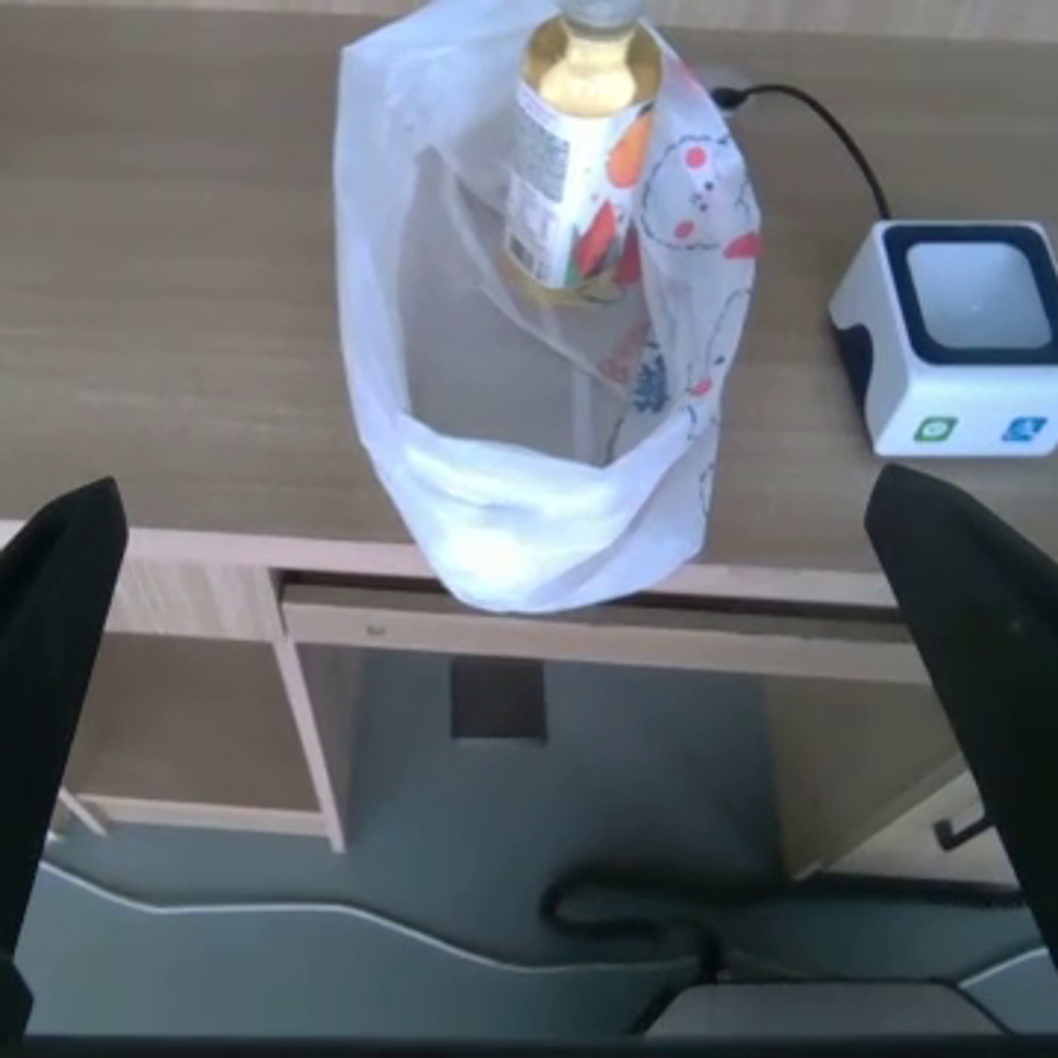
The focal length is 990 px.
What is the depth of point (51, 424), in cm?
51.7
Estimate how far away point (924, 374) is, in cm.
46.4
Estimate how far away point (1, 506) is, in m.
0.487
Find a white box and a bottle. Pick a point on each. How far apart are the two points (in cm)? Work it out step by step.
White box: at (968, 362), depth ~ 46.5 cm
Bottle: at (595, 57), depth ~ 45.0 cm
Difference across the image ~ 22.7 cm
Depth difference = 46.5 - 45.0 = 1.5 cm
Total distance = sqrt(difference across the image**2 + depth difference**2) = sqrt(22.7**2 + 1.5**2) = 22.7 cm
